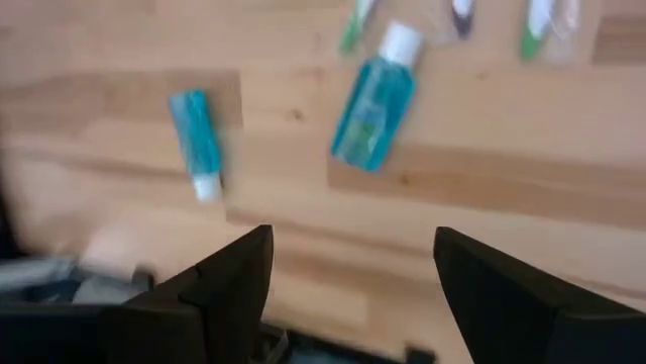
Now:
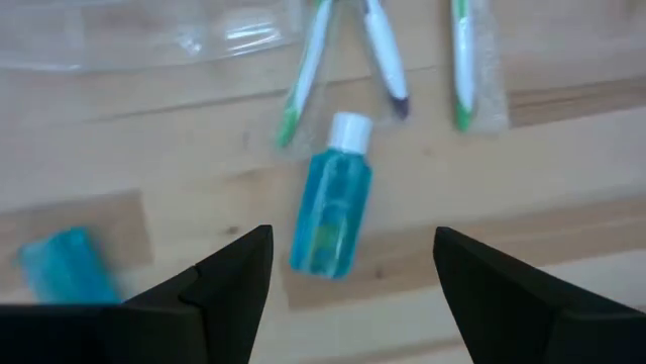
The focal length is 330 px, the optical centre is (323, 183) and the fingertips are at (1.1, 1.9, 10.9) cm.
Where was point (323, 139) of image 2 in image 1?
[376, 47]
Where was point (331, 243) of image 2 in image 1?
[365, 140]
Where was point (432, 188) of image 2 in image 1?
[476, 113]
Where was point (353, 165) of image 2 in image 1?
[396, 76]
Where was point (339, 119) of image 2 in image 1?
[392, 30]
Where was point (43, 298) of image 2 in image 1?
[179, 136]
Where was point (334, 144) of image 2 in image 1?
[384, 53]
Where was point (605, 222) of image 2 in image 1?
out of view
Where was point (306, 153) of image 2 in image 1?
[363, 58]
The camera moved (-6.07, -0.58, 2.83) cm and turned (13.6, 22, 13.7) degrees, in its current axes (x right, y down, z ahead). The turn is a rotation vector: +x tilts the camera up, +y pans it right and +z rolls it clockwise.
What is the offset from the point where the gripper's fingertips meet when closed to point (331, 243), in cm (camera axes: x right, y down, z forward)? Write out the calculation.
Match in image 1: (365, 140)
Lens distortion: small
With the camera's turn undone = (365, 140) rotated by (-13.6, -22, -13.7) degrees = (235, 226)
Disparity in x = 235 − 331 = -96 px
Pixels from centre = 235 − 323 = -88 px
Depth = (focal length × move right − pixels from centre × move ahead) / disparity = (330 × (-6.07) − (-88) × 2.83) / (-96) = (-2003.1 − (-249.04)) / (-96) = -1754.06 / (-96) = 18.3 cm
Right of the camera = (x − centre x) × depth / focal length = (331 − 323) × 18.3 / 330 = 0.4 cm
Down from the camera = (y − centre y) × depth / focal length = (243 − 183) × 18.3 / 330 = 3.3 cm
From the fingertips = (right, down, depth) − fingertips = (0.4, 3.3, 18.3) − (1.1, 1.9, 10.9) = (-0.7, 1.4, 7.4) cm
Is that point where the fingertips would close? no
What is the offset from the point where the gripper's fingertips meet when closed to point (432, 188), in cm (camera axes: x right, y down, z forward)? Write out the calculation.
Match in image 1: (476, 113)
Lens distortion: small
With the camera's turn undone = (476, 113) rotated by (-13.6, -22, -13.7) degrees = (329, 179)
Disparity in x = 329 − 432 = -103 px
Pixels from centre = 329 − 323 = 6 px
Depth = (focal length × move right − pixels from centre × move ahead) / disparity = (330 × (-6.07) − 6 × 2.83) / (-103) = (-2003.1 − 16.98) / (-103) = -2020.08 / (-103) = 19.6 cm
Right of the camera = (x − centre x) × depth / focal length = (432 − 323) × 19.6 / 330 = 6.5 cm
Down from the camera = (y − centre y) × depth / focal length = (188 − 183) × 19.6 / 330 = 0.3 cm
From the fingertips = (right, down, depth) − fingertips = (6.5, 0.3, 19.6) − (1.1, 1.9, 10.9) = (5.4, -1.6, 8.7) cm
Is that point where the fingertips would close? no
